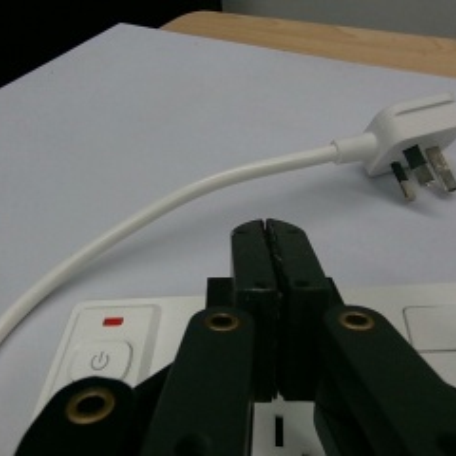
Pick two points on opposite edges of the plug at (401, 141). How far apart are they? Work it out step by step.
Physical size ~ 4.0 cm
Opposite edges: (394, 105), (413, 198)
Apparent size = sqrt((413 - 394)**2 + (198 - 105)**2) = 95 px
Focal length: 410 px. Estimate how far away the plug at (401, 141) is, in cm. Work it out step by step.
Depth = focal length * physical size / apparent size = 410 * 4.0 / 95 = 17.3 cm
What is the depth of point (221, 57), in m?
0.315
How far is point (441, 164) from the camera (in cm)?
17.4
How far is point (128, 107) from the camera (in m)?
0.288
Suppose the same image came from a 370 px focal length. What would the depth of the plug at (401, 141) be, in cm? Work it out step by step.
Depth = focal length * physical size / apparent size = 370 * 4.0 / 95 = 15.6 cm
